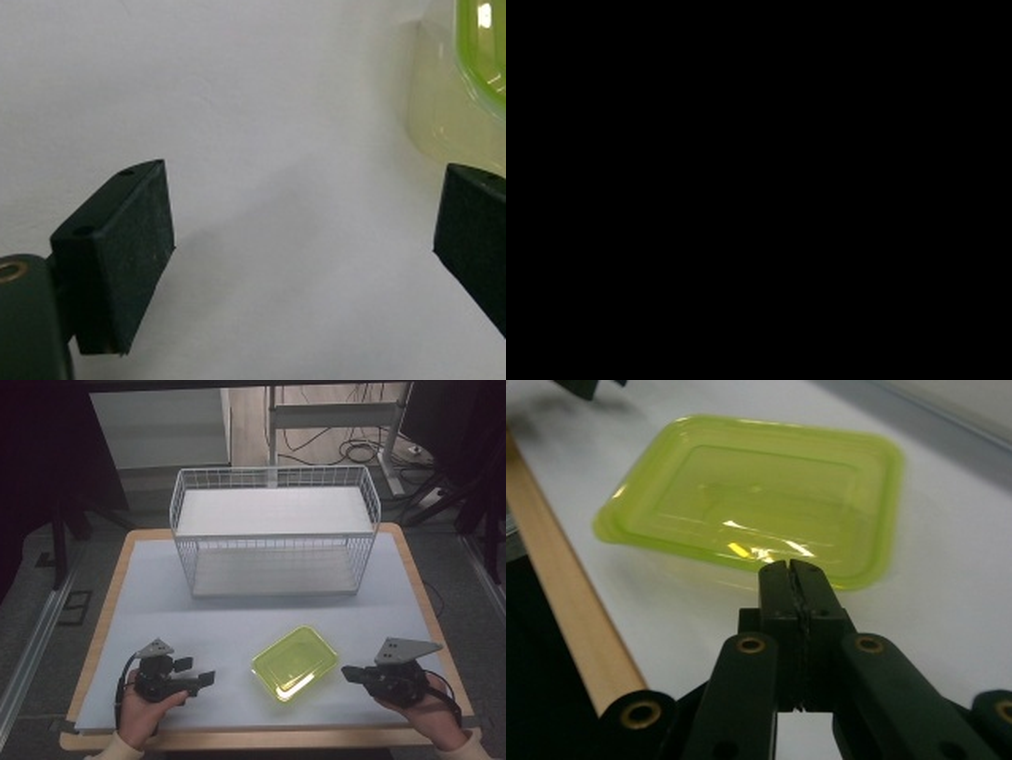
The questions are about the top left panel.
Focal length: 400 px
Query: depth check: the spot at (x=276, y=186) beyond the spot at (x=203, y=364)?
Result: Yes
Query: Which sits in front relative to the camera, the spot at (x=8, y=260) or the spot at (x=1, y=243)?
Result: spot at (x=8, y=260)
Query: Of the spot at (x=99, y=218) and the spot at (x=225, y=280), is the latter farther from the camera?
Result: Yes
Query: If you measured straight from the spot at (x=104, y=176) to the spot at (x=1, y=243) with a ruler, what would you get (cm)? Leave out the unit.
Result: 3.4
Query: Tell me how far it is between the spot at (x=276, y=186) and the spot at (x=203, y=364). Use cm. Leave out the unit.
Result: 6.9
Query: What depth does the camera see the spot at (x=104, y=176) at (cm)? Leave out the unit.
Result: 13.2
